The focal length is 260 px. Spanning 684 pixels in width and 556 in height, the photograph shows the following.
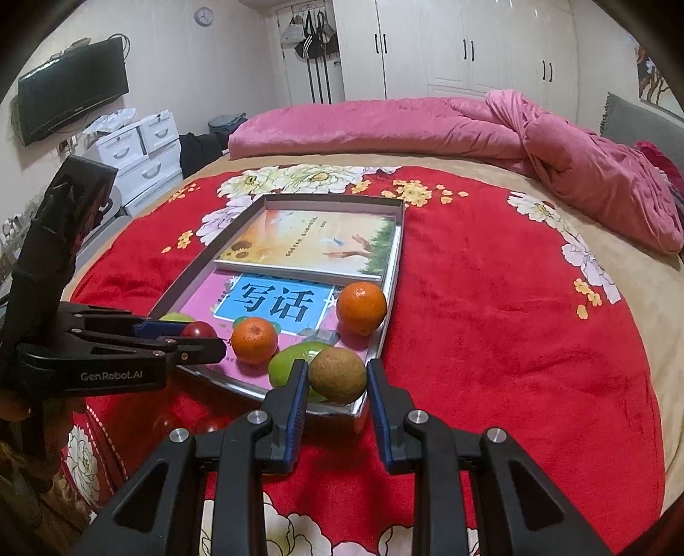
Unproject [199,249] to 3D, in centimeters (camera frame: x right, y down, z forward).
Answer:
(-20.2, -7.2, 33.8)

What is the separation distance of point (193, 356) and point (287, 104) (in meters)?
3.644

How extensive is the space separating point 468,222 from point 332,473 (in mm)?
334

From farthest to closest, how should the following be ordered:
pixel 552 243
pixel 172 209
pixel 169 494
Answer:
pixel 172 209, pixel 552 243, pixel 169 494

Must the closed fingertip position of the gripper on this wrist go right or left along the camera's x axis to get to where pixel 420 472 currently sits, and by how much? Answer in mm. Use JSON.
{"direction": "right", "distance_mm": 22}

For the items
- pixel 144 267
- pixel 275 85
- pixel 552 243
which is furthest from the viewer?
pixel 275 85

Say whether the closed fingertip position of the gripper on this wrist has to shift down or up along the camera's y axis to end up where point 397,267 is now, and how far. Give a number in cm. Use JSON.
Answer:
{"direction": "up", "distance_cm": 6.8}

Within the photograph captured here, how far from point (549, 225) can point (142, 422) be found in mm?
565

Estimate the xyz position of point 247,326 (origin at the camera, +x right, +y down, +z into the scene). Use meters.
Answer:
(-0.073, 0.021, 0.199)

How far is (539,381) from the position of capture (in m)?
0.166

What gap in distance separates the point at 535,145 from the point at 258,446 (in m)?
0.691

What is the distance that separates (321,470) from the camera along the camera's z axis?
0.483 feet

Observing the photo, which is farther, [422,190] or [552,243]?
[422,190]

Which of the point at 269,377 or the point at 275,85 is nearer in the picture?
the point at 269,377

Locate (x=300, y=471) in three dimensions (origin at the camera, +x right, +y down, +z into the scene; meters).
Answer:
(-0.026, 0.116, 0.148)

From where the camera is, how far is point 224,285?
285 mm

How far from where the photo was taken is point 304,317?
0.793 feet

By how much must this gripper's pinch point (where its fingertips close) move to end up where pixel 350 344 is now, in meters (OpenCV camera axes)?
(0.008, 0.001, 0.088)

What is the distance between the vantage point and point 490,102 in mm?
625

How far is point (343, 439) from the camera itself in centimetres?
16.2

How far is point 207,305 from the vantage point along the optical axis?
0.264 metres

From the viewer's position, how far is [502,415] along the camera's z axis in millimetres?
153

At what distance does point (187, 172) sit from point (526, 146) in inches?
67.25

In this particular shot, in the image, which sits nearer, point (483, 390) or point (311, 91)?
point (483, 390)

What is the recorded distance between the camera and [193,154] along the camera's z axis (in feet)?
4.200

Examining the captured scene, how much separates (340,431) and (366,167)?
0.493 metres

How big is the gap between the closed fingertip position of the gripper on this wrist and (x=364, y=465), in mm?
75
